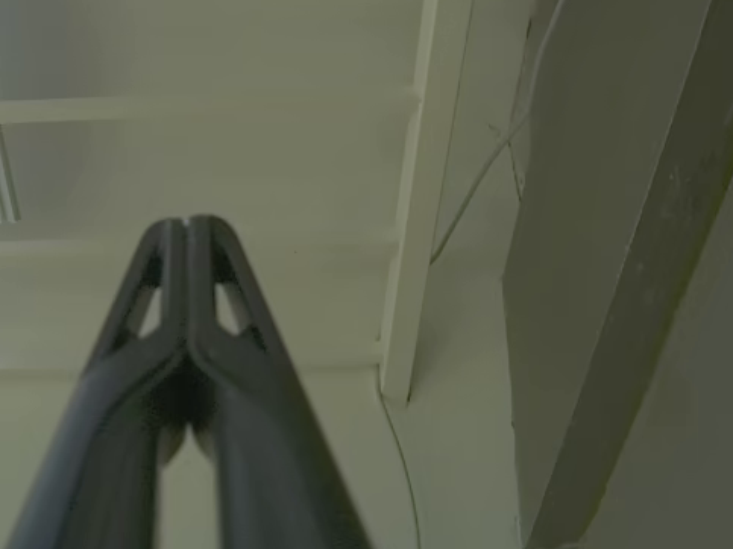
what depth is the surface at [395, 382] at about 107.2 centimeters
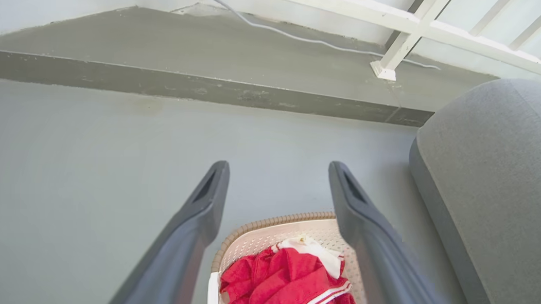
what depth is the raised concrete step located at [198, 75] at about 55.1 centimeters
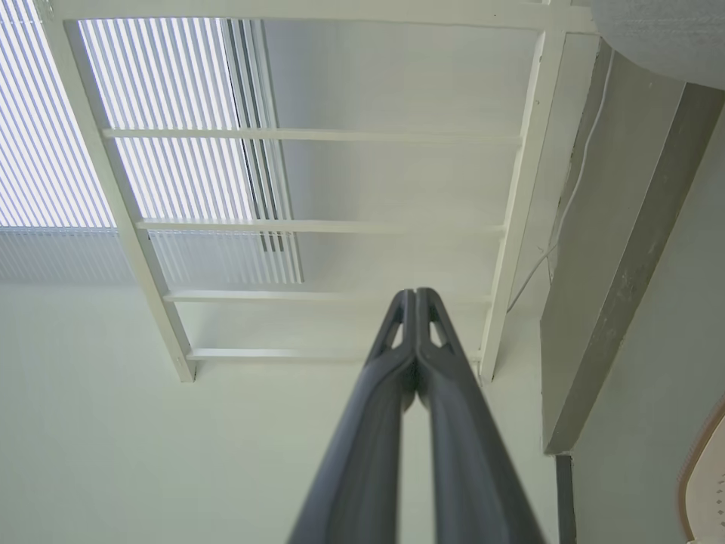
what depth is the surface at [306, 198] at about 99.9 centimeters
